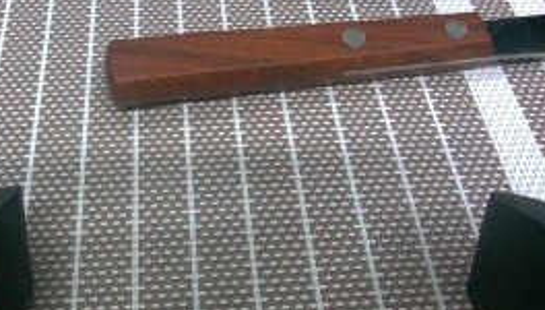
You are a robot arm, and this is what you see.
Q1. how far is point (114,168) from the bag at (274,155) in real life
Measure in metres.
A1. I don't see the bag anywhere in the frame.

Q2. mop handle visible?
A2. no

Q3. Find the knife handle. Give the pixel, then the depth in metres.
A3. (298,54), 0.115 m

